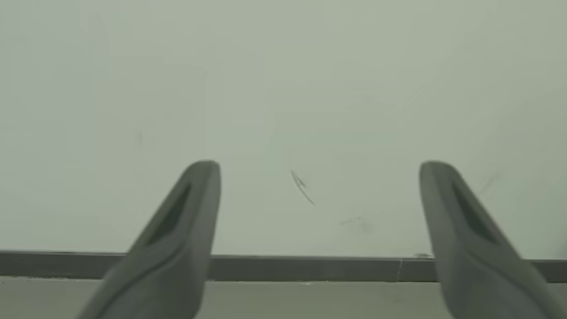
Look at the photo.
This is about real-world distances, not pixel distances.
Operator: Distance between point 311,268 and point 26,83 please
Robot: Approx. 430 mm
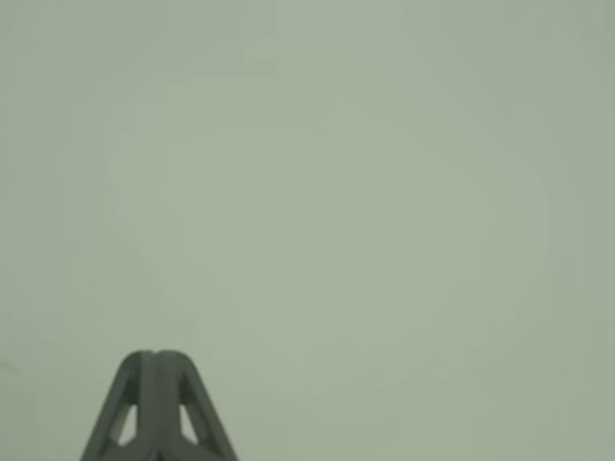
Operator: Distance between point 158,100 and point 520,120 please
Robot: Approx. 275 mm
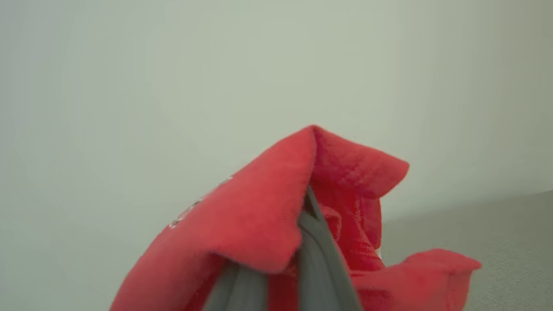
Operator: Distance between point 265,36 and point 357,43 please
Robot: Approx. 195 mm
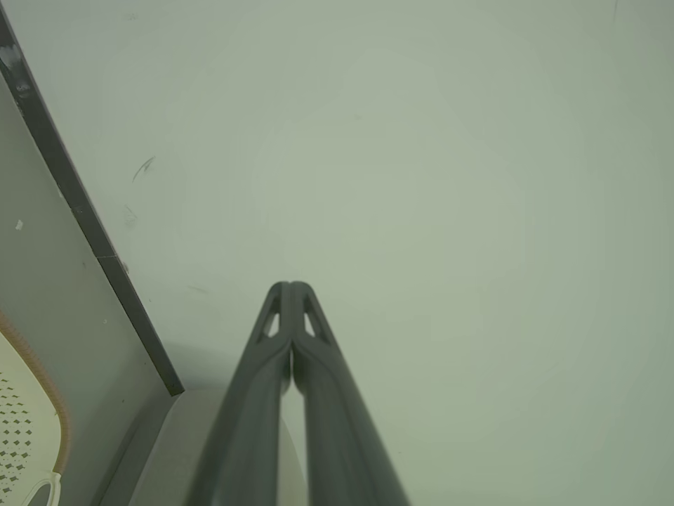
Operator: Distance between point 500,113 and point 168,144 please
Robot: Approx. 467 mm
